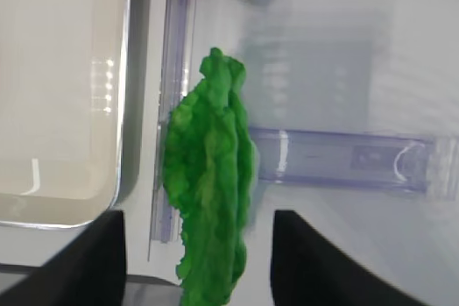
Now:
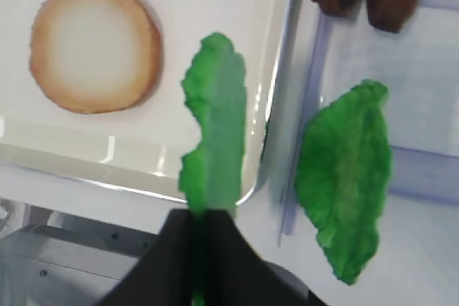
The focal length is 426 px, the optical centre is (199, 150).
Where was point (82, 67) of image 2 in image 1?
out of view
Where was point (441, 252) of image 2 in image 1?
[333, 239]
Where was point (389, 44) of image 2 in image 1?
[254, 12]
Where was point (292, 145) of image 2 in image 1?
[160, 140]
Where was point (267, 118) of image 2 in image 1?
[122, 112]
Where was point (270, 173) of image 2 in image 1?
[139, 174]
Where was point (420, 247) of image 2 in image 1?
hidden
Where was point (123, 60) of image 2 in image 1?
out of view
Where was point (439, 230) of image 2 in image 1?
[328, 216]
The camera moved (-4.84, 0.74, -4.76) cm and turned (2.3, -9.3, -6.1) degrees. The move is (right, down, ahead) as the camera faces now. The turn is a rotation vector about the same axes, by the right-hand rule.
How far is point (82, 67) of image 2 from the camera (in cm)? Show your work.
Match in image 1: out of view, so can't triangulate
Depth ≈ 30.8 cm
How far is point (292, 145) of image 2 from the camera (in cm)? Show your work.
Match in image 1: (160, 140)
Lens distortion: small
With the camera's turn undone = (160, 140) rotated by (-2.3, 9.3, 6.1) degrees = (230, 157)
Disparity in x = 230 - 292 = -62 px
Pixels from centre = 230 - 199 = 31 px
Depth = (focal length × move right - pixels from centre × move ahead) / disparity = (426 × (-4.84) - 31 × (-4.76)) / (-62) = (-2061.84 - (-147.56)) / (-62) = -1914.28 / (-62) = 30.9 cm
